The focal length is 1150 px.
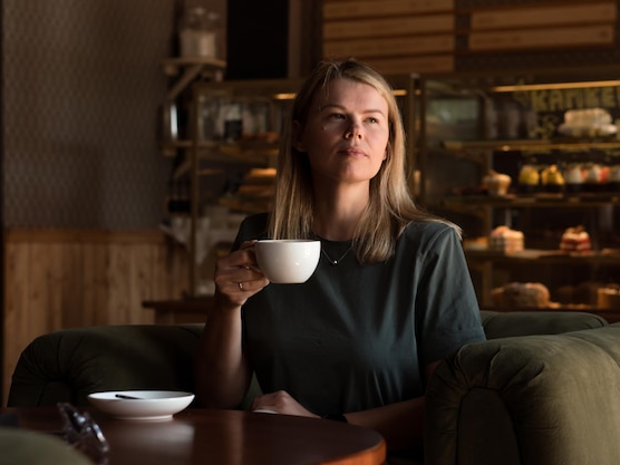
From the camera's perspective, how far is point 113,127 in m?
7.31

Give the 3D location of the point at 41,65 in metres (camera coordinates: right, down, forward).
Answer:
(-1.57, -0.98, 6.76)

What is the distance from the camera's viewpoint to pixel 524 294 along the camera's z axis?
5408 millimetres

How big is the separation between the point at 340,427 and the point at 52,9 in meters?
5.68

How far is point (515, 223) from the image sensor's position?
542cm

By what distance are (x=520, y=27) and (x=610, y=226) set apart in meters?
2.31

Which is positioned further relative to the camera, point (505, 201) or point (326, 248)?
point (505, 201)

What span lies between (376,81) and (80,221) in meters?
4.85

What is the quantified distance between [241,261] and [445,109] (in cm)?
370

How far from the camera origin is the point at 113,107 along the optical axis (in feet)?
24.0

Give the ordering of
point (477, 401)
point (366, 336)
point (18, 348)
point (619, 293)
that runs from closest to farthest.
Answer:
point (477, 401) < point (366, 336) < point (619, 293) < point (18, 348)

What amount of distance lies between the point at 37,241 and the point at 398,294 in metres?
4.62

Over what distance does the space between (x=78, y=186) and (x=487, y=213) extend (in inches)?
108

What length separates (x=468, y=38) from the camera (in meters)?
7.42

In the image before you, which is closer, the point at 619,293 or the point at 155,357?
the point at 155,357

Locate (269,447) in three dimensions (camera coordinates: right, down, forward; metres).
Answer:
(-0.05, 0.27, 1.46)

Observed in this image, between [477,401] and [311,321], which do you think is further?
[311,321]

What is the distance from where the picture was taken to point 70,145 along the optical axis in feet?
22.9

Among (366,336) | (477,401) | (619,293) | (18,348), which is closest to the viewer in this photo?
(477,401)

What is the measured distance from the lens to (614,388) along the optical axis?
2073mm

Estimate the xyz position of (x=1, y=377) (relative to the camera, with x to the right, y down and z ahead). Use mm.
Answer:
(-1707, 803, 6378)

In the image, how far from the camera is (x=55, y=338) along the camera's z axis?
98.4 inches

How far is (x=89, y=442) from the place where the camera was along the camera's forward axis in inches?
53.4
